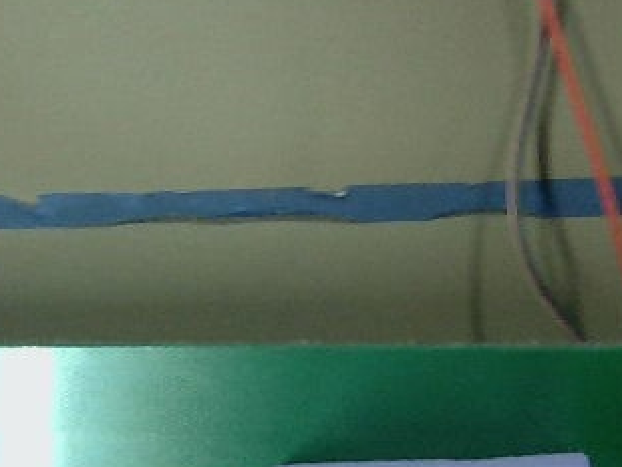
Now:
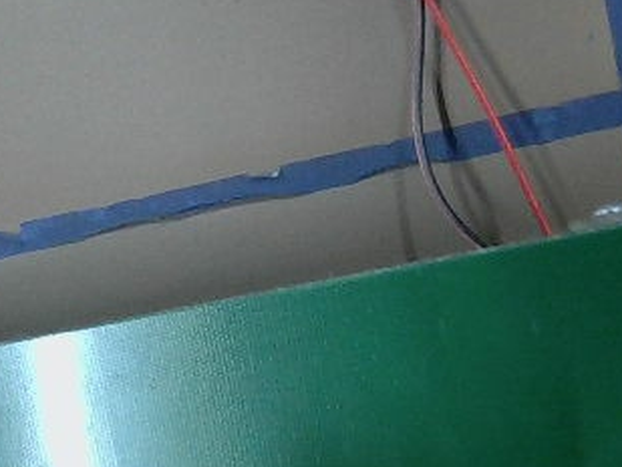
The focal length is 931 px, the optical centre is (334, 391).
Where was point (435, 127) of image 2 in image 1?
[531, 176]
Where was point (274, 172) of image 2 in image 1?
[340, 191]
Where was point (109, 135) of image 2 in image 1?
[159, 115]
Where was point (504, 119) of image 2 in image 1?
[611, 182]
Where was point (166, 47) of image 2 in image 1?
[240, 27]
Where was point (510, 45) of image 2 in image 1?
out of view
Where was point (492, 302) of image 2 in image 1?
[599, 409]
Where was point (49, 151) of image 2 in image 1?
[86, 119]
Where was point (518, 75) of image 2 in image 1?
out of view
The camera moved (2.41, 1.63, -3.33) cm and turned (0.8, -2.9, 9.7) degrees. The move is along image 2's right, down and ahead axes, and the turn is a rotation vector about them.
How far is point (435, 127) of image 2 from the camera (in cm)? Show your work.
Match in image 1: (531, 176)
Lens distortion: small
Without the rotation = (531, 176) rotated by (-0.8, 2.9, -9.7) degrees = (541, 153)
Parallax in x = 541 - 435 = 106 px
Pixels from centre = 541 - 334 = 207 px
Depth = (focal length * move right - pixels from centre * move ahead) / parallax = (931 * 2.41 - 207 * (-3.33)) / 106 = (2243.71 - (-689.31)) / 106 = 2933.02 / 106 = 27.7 cm
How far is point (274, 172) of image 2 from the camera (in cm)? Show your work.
Match in image 1: (340, 191)
Lens distortion: small
Without the rotation = (340, 191) rotated by (-0.8, 2.9, -9.7) degrees = (354, 202)
Parallax in x = 354 - 274 = 80 px
Pixels from centre = 354 - 334 = 20 px
Depth = (focal length * move right - pixels from centre * move ahead) / parallax = (931 * 2.41 - 20 * (-3.33)) / 80 = (2243.71 - (-66.6)) / 80 = 2310.31 / 80 = 28.9 cm
